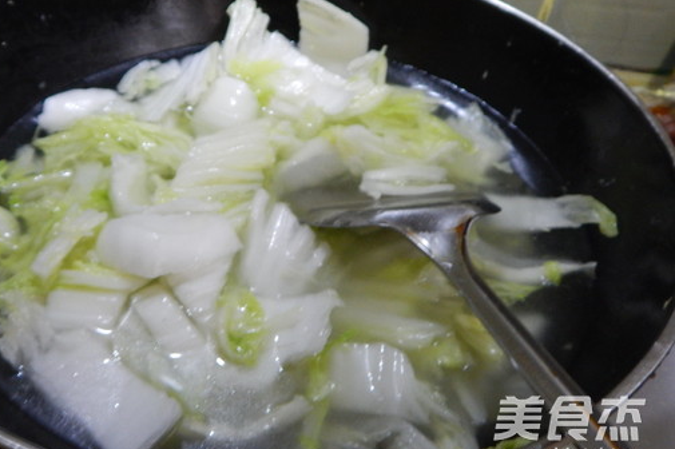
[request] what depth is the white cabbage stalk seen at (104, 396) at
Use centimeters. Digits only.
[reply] 32.6
